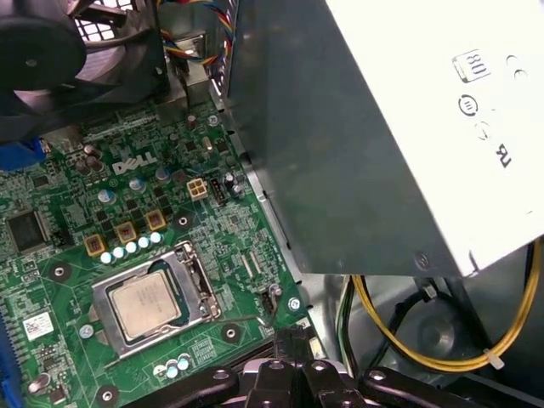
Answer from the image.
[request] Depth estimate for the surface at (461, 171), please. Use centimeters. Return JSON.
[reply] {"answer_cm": 9.0}
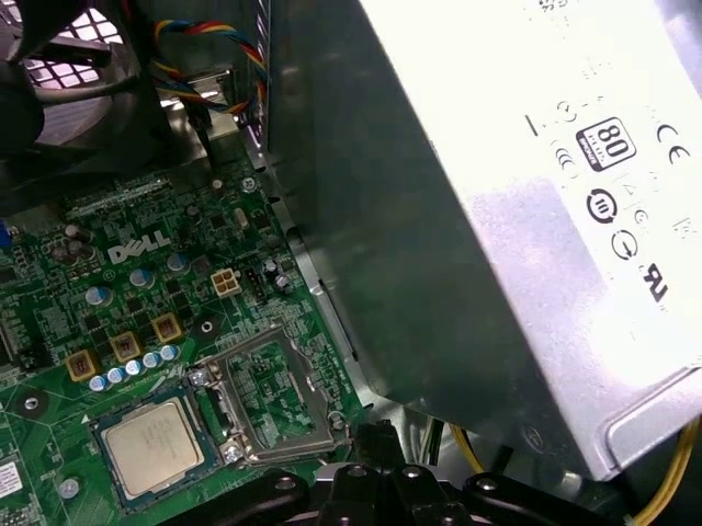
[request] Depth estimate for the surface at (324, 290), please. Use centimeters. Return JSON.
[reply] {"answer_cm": 21.9}
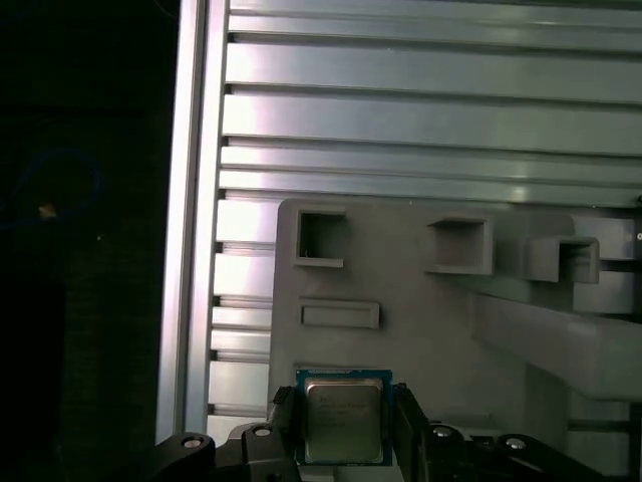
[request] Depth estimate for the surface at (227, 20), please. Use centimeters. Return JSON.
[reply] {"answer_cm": 29.7}
